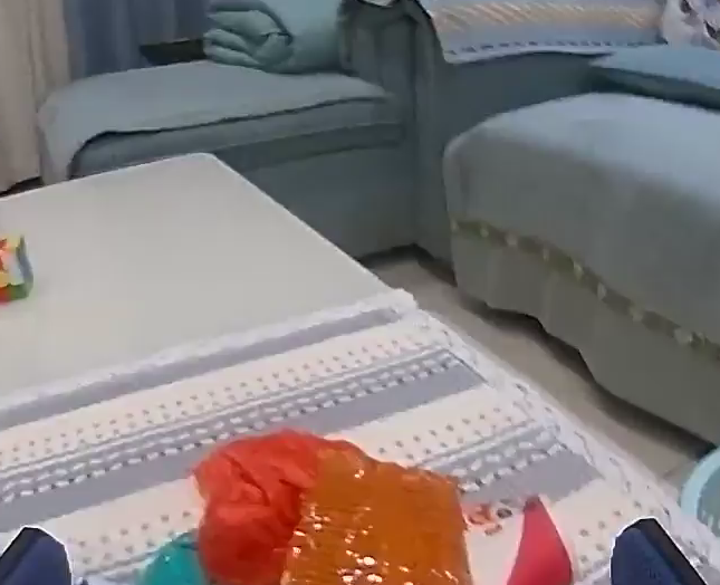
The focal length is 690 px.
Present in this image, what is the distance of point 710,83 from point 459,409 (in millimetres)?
1039

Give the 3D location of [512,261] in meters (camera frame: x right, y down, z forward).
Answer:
(0.287, -0.059, 1.270)

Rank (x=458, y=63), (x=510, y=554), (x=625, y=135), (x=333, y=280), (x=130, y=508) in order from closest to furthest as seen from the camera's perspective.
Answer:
1. (x=510, y=554)
2. (x=130, y=508)
3. (x=333, y=280)
4. (x=625, y=135)
5. (x=458, y=63)

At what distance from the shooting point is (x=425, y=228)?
1534 mm

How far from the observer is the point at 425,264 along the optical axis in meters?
1.609

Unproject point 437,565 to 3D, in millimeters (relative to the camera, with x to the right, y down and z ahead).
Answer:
(34, 118, 282)

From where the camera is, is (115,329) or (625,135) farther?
(625,135)

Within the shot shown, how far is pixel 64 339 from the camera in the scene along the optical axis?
587 millimetres

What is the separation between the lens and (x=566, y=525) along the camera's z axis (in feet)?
1.174

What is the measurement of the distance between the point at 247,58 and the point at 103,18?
2.375 feet

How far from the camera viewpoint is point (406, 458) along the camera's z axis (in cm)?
41.8

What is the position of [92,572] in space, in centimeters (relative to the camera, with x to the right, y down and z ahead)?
(-14.8, 15.3, 33.7)

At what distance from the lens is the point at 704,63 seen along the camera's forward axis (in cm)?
121.1

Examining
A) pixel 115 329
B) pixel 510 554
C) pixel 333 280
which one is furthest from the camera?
pixel 333 280

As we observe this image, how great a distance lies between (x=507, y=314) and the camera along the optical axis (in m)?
1.386

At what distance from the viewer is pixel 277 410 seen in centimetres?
47.5

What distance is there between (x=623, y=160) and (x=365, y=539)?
86.5cm

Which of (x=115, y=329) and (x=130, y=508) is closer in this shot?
(x=130, y=508)

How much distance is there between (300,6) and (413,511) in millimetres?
1504

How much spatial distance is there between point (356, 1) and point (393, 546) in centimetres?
139.9

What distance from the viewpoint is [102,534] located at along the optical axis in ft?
1.193

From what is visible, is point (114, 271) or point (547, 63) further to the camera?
point (547, 63)

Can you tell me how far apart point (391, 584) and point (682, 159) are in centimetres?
88.9
